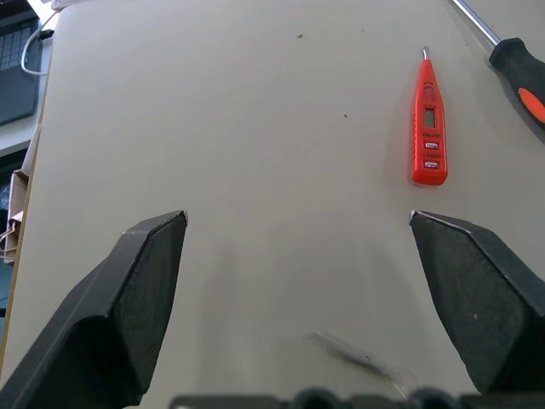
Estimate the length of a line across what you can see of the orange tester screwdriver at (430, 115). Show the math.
Real size ≈ 1.5 cm
Endpoints: (414, 115), (444, 115)
Size in the image = 444 − 414 = 30 px
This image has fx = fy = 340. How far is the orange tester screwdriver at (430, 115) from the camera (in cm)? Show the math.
Distance = focal length × real size / size in the image = 340 × 1.5 / 30 = 17.0 cm
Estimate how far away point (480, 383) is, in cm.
6.9
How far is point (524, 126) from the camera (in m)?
0.172
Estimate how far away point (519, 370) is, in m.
0.061
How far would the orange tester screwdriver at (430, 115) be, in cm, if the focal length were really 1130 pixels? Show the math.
Distance = focal length × real size / size in the image = 1130 × 1.5 / 30 = 56.5 cm
